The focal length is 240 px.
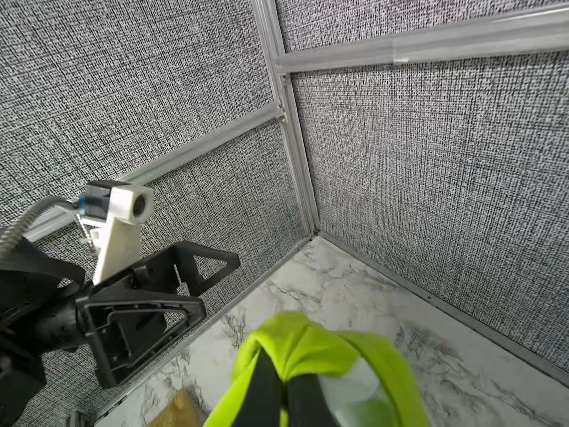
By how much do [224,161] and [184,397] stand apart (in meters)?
0.47

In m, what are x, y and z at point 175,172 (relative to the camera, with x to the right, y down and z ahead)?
(-0.237, -0.085, 0.518)

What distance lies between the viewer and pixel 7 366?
206 mm

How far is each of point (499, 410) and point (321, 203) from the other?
54.1 centimetres

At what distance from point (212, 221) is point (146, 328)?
41.3cm

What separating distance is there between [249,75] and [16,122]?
0.41 metres

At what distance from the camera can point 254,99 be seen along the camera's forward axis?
572 mm

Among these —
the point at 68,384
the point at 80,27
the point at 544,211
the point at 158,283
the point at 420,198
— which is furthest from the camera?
the point at 68,384

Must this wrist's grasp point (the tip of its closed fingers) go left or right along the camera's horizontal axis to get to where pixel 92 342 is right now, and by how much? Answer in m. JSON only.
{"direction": "left", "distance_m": 0.136}

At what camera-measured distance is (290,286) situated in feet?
2.14

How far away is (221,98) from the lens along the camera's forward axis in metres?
0.52

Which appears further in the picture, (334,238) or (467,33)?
(334,238)

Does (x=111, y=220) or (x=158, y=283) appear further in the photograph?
(x=158, y=283)

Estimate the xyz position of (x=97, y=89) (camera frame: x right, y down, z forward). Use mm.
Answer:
(-315, -195, 396)

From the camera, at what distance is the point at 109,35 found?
0.38m

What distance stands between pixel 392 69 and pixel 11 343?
0.57 metres

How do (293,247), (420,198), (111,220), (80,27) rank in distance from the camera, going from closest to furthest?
1. (111,220)
2. (80,27)
3. (420,198)
4. (293,247)

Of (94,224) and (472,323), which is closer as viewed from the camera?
(94,224)

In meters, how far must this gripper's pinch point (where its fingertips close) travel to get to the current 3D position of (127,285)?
0.20

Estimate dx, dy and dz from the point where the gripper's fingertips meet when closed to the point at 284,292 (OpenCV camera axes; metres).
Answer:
(0.000, 0.148, 0.546)

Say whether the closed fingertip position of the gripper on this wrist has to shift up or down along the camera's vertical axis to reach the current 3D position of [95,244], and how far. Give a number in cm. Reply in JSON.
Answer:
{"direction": "up", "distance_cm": 2.0}

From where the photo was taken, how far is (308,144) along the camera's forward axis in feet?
2.22

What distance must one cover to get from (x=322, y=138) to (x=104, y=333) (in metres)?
0.56

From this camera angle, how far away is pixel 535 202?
334mm

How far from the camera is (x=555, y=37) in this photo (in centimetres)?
22.2

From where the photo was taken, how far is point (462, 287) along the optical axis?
49.1 centimetres

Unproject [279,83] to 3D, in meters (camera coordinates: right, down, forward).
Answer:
(-0.012, -0.292, 0.564)
